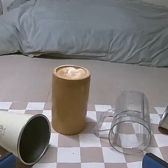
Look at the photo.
Measure the tall tan cylinder located at [70, 99] for me, longest side.
=> 0.136m
The tall tan cylinder located at [70, 99] — how wide is it in reality?
=> 0.068m
Which of the white steel cup located at [17, 134] and the grey duvet located at [106, 32] is the camera farther from?
=> the grey duvet
Let me know the depth of the tall tan cylinder located at [70, 99].
=> 0.338m
